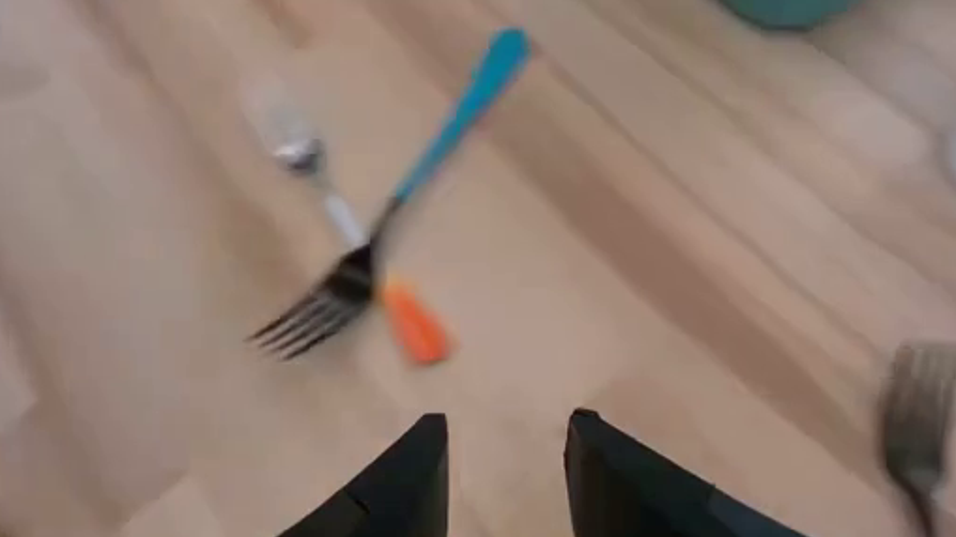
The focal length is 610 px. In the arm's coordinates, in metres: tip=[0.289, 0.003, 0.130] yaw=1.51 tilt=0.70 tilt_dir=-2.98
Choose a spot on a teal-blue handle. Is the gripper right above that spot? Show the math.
Teal-blue handle: pixel (508, 51)
Going straight down, the gripper lands at: (547, 486)
Offset right in the picture ≈ -0.010 m
Offset up in the picture ≈ 0.213 m
Picture right, in the arm's axes = (cos(yaw), sin(yaw)) = (cos(1.51), sin(1.51)) = (0.061, 0.998)
Picture up, in the arm's axes = (-sin(yaw), cos(yaw)) = (-0.998, 0.061)
Move = offset right * picture right + offset up * picture up = -0.010 * (0.061, 0.998) + 0.213 * (-0.998, 0.061) = (-0.213, 0.003) m
Target = tip + move = (0.289, 0.003) + (-0.213, 0.003) = (0.076, 0.006) m
Distance to move = sqrt((-0.213)^2 + 0.003^2) = 0.213 m
Lined up (within 0.02 m)? 0.213 >= 0.02, so no
